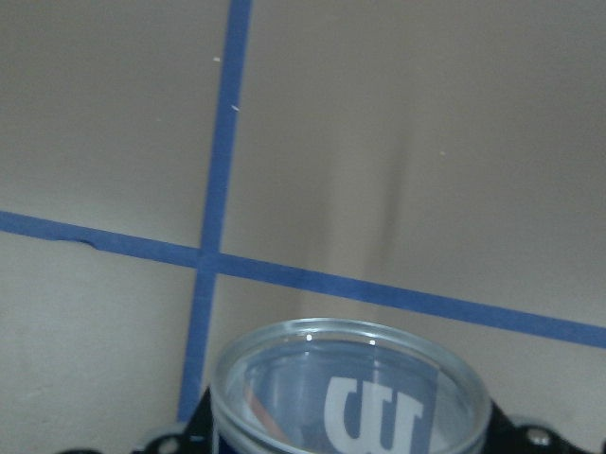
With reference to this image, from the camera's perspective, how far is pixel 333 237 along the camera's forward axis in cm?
20.6

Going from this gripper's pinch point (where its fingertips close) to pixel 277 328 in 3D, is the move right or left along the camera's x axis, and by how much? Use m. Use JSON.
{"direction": "left", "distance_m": 0.024}

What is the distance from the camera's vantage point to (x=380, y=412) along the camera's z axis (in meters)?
0.154

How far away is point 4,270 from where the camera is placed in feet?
0.709

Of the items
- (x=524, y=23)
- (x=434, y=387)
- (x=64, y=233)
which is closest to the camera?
(x=434, y=387)

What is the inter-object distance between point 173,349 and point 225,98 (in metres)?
0.124

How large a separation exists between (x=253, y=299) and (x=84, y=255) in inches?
3.34

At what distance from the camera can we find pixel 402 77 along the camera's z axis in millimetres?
197

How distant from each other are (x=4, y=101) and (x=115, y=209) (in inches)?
2.86

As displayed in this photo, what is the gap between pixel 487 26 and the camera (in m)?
0.192

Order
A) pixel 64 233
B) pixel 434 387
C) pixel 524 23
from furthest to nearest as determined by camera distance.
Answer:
pixel 64 233 > pixel 524 23 > pixel 434 387

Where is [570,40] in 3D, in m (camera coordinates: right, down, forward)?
(0.117, -0.083, 0.191)

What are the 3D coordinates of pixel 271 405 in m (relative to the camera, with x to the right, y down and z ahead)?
(-0.013, 0.068, 0.169)

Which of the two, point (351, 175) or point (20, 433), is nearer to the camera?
point (351, 175)

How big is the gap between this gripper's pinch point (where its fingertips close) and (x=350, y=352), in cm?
2.3

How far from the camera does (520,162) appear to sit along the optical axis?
0.651 feet

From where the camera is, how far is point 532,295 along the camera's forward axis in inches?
8.05

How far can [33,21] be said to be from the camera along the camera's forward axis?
0.202 meters

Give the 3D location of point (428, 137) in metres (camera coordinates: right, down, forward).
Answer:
(0.056, -0.041, 0.199)

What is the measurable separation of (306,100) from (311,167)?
3.0cm

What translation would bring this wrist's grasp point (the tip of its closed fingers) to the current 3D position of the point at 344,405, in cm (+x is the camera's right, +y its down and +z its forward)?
(0.3, 0.8, 0.3)

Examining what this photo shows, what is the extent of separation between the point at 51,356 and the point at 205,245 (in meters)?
0.098

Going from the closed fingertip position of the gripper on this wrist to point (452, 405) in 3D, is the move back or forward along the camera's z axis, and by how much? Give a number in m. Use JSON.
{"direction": "back", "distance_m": 0.037}

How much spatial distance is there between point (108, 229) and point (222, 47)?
10.1 centimetres

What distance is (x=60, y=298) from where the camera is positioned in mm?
216

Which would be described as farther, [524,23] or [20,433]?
[20,433]
